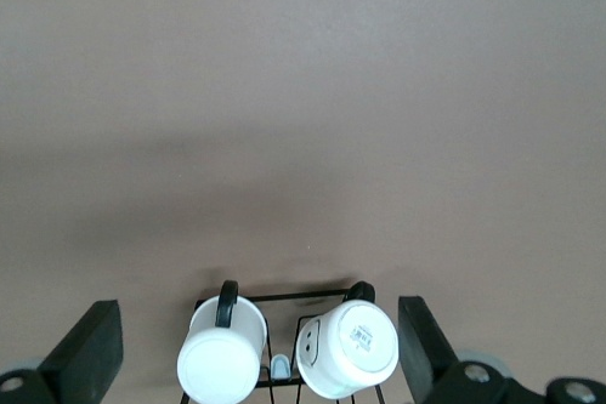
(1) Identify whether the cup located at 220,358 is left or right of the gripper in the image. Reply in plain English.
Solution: To bring the tool in line with the cup located at 220,358, nudge it left.
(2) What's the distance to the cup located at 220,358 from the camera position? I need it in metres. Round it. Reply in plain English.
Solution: From the lens, the cup located at 220,358 is about 0.49 m away.
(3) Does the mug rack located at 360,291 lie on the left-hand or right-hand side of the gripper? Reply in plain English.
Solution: Relative to the end effector, the mug rack located at 360,291 falls on the right.
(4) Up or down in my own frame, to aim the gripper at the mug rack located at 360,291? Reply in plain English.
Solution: To aim directly at the mug rack located at 360,291, the end effector must shift, in its own frame, down.
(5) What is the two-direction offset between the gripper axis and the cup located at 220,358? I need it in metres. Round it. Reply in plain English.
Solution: The sideways and vertical offset from the gripper's axis to the cup located at 220,358 is 0.06 m to the left and 0.21 m down.
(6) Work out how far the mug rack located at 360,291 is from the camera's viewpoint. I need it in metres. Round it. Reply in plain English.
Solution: The picture puts the mug rack located at 360,291 at a depth of 0.57 m.
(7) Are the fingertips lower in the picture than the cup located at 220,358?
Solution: No.
